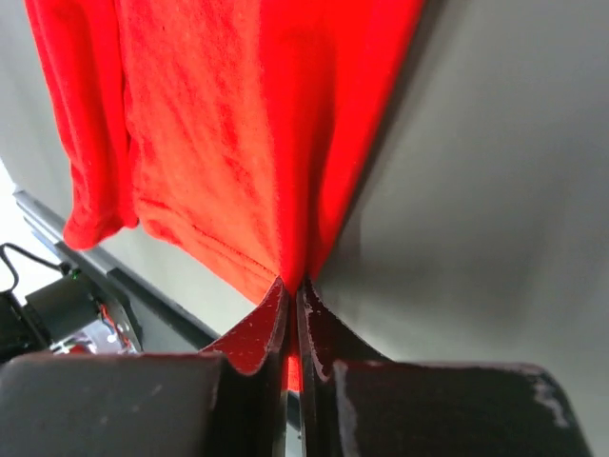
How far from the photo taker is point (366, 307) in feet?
0.432

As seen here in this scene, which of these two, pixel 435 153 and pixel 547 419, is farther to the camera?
pixel 435 153

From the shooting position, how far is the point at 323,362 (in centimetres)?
6.9

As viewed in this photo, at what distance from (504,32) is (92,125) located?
19.2 cm

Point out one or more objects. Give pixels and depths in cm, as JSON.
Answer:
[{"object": "red t-shirt", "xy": [239, 125], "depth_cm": 12.9}]

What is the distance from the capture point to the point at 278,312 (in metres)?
0.102

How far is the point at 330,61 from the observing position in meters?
0.096

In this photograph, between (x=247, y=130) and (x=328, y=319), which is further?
(x=247, y=130)

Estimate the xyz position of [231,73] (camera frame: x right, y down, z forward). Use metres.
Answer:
(-0.023, -0.051, 0.120)

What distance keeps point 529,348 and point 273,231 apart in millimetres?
87

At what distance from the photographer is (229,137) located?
0.135m

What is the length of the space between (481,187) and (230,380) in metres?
0.073

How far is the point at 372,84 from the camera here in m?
0.088

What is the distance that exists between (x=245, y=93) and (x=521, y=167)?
8.3 cm

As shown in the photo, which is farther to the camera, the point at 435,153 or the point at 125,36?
the point at 125,36

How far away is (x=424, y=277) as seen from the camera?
0.107 meters

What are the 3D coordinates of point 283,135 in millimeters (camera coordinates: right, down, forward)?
(-6, -28, 110)

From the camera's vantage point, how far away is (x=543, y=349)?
0.092 m
